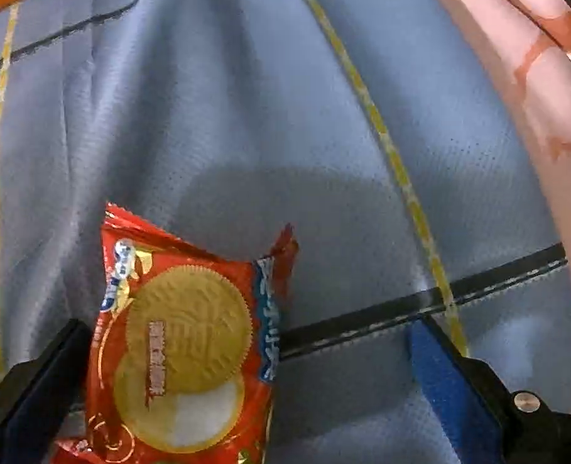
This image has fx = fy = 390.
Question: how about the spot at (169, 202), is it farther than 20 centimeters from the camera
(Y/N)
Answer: N.

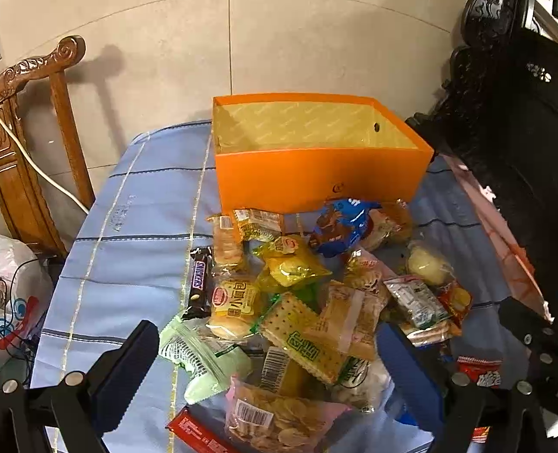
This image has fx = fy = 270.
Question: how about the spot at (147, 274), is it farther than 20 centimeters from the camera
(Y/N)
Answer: Y.

